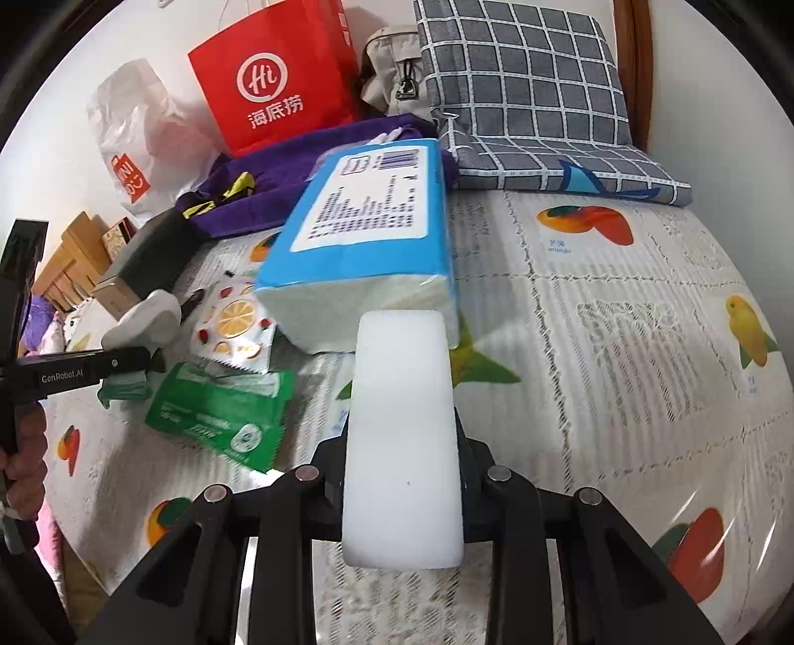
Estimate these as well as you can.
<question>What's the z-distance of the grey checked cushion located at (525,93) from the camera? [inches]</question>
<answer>10.0</answer>
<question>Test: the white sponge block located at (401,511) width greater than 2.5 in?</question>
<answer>no</answer>
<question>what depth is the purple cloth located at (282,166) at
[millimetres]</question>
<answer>379</answer>
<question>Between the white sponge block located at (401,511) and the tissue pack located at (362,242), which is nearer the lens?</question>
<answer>white sponge block</answer>
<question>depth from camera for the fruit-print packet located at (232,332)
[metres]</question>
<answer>0.156</answer>
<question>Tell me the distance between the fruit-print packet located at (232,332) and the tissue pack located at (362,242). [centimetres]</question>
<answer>9.3</answer>
